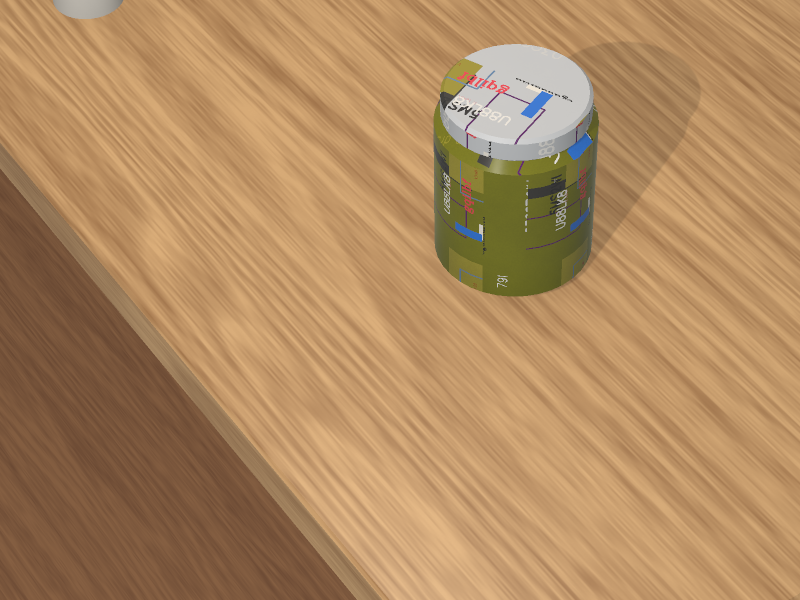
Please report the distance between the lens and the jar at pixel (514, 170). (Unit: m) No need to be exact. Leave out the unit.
1.2
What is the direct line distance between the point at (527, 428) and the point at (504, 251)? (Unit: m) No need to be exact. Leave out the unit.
0.1
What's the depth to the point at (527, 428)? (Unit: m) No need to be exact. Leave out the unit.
1.2
